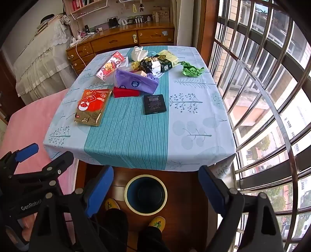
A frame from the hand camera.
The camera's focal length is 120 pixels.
- Calculate the distance from the round bin at <146, 194> to the purple wrapper at <136, 80>. In millimeters, please.
= 743
- How far apart, point to point, are the orange snack bag at <92, 105> and the red box at <126, 91>? In millimeters, please.
= 106
- Give me the depth of the red box at <126, 91>. In millimeters, please.
= 318
- Give me the depth of the cartoon carton at <110, 66>. In millimeters, please.
= 344
